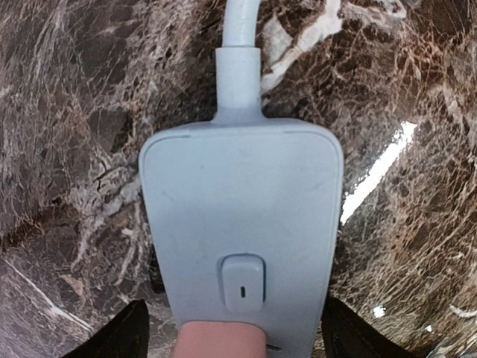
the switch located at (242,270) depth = 5.7 cm.
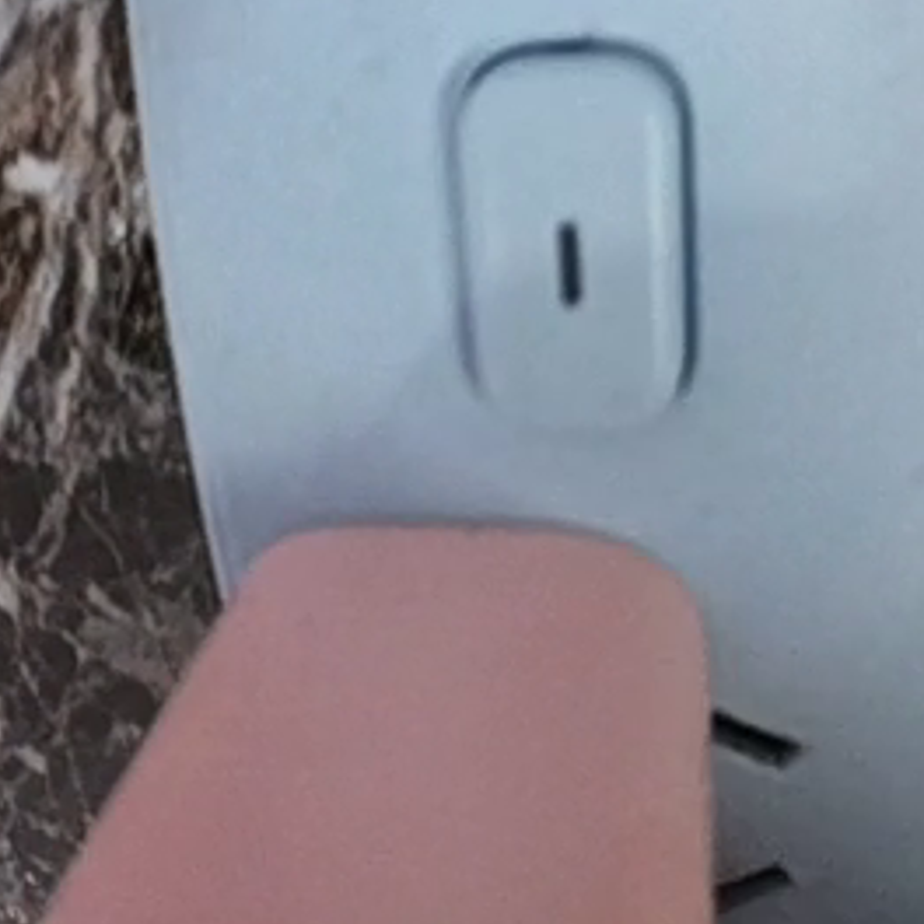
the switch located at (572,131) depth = 5.3 cm.
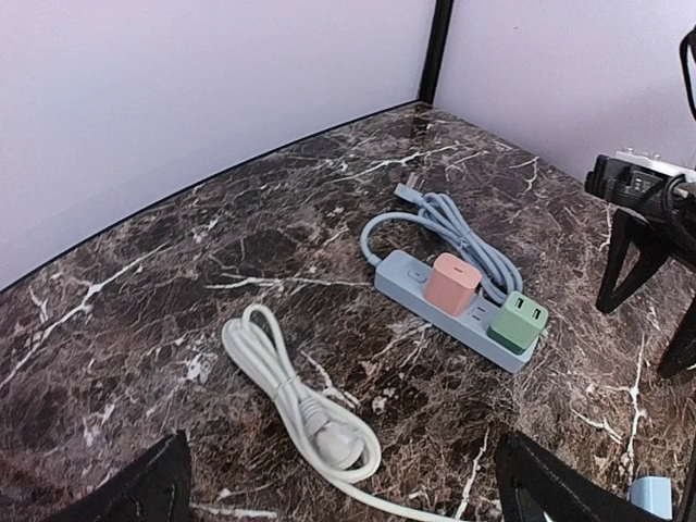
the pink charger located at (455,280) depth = 30.6 cm.
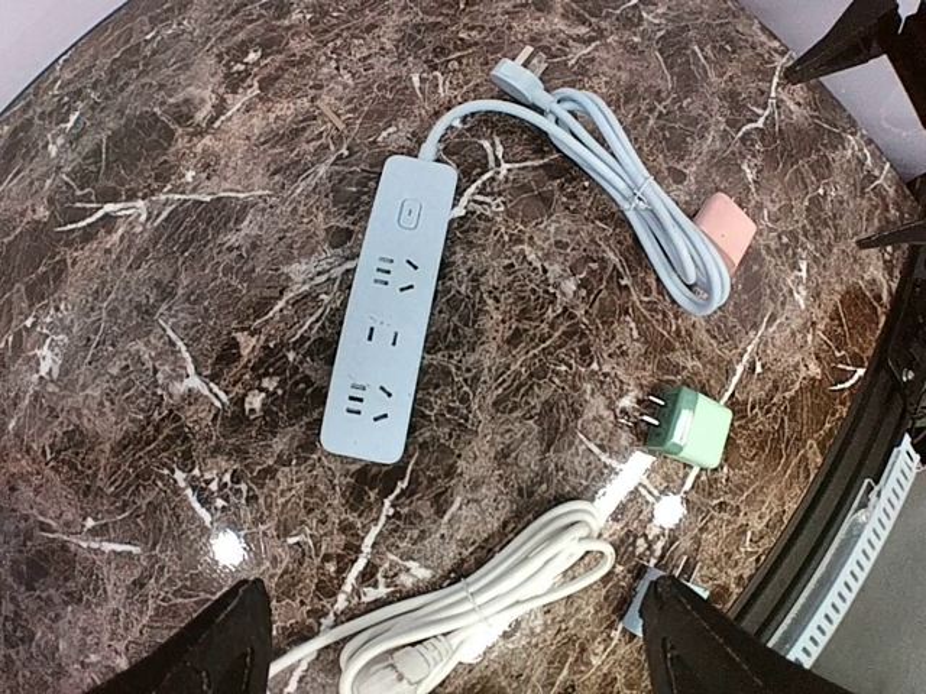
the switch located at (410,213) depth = 27.0 cm.
